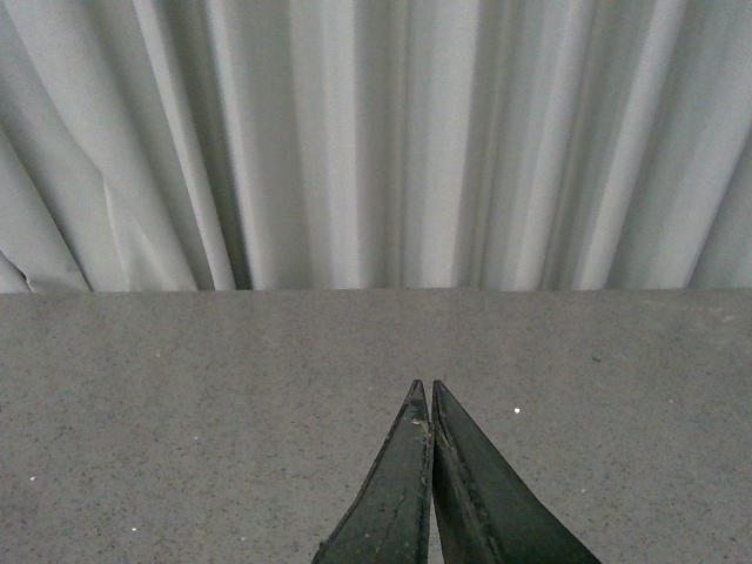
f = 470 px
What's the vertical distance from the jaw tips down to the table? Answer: about 10.8 in
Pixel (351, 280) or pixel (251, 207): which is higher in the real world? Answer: pixel (251, 207)
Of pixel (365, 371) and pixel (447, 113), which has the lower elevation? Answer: pixel (365, 371)
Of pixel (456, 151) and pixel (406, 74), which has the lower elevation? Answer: pixel (456, 151)
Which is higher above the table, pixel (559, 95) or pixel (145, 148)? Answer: pixel (559, 95)
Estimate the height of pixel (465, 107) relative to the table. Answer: about 9.7 in
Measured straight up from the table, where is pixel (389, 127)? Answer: about 8.4 in
